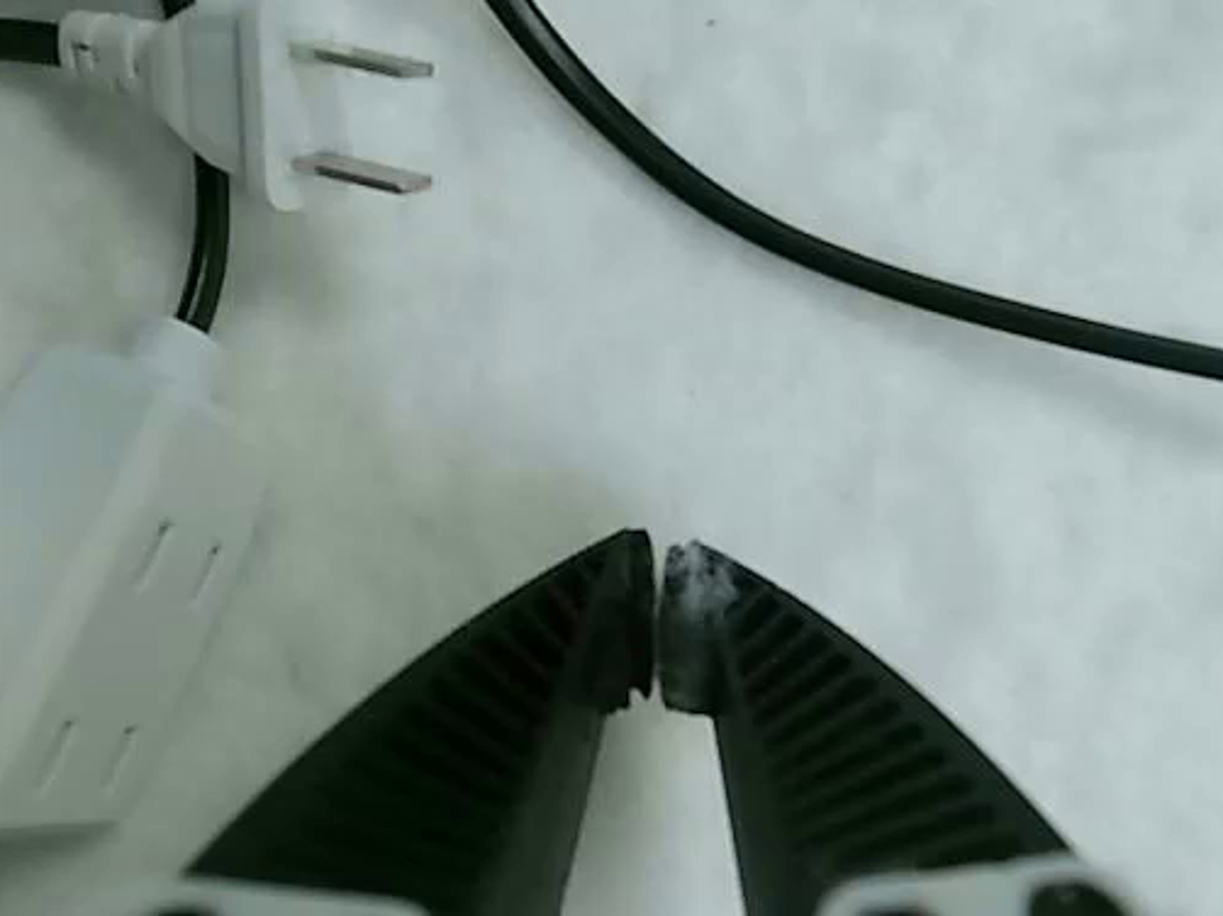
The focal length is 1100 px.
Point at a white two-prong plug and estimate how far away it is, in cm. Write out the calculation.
Location: (225, 74)
Opposite edges: (242, 10), (256, 195)
Apparent span = sqrt((256 - 242)**2 + (195 - 10)**2) = 186 px
Physical span ~ 2.0 cm
Distance from the camera = focal length * physical span / apparent span = 1100 * 2.0 / 186 = 11.8 cm
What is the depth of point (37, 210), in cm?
14.8
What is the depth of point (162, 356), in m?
0.137
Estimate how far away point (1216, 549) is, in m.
0.140
